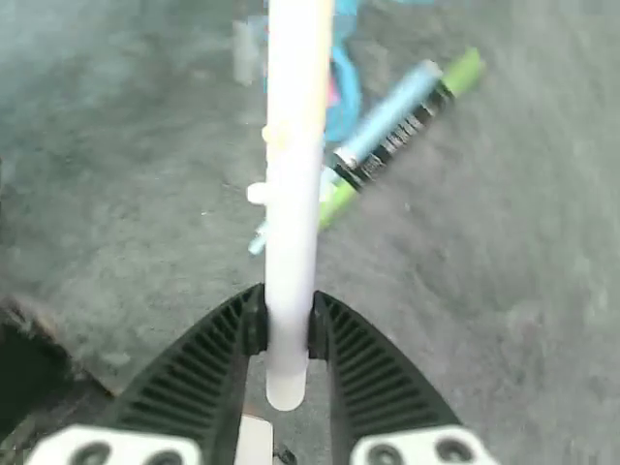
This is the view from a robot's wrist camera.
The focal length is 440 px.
quick q: the white pen seen at column 294, row 175 farther from cam than the desk seen at column 504, row 243? Write 1 for yes and 0 for no. 0
Between the point at column 380, row 372 and the light-blue pen seen at column 391, row 110, how much farther out is the latter? Don't use digits. fourteen centimetres
How far is the green pen seen at column 464, row 69 from where the picture was taken? Don't use digits. twenty-four centimetres
Out of the point at column 89, row 207 and the point at column 279, row 226, which is closer in? the point at column 279, row 226
The point at column 287, row 77 — depth? Don't use digits. nine centimetres
From where the camera sits, does the point at column 263, row 330 lie nearer than the point at column 505, row 128? Write 1 for yes and 0 for no. 1
Is the point at column 589, row 266 at less than 10 centimetres from the camera? Write 1 for yes and 0 for no. 0
